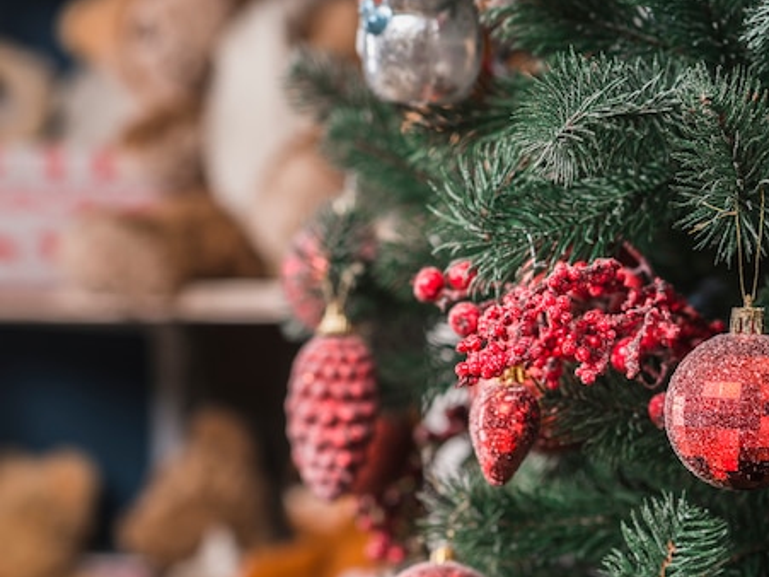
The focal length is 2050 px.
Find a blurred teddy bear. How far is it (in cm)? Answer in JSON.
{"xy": [198, 533], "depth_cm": 213.3}
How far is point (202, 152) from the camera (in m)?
2.109
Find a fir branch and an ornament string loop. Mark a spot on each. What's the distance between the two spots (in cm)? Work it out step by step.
Fir branch: pixel (539, 215), depth ≈ 88.8 cm
Ornament string loop: pixel (756, 260), depth ≈ 87.8 cm
Difference across the image ≈ 9.5 cm
Depth difference = 88.8 - 87.8 = 1.0 cm
Total distance = √(difference across the image² + depth difference²) = √(9.5² + 1.0²) = 9.6 cm
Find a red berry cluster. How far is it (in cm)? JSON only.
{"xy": [578, 326], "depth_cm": 85.2}
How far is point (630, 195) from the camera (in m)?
0.897
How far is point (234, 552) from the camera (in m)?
2.108
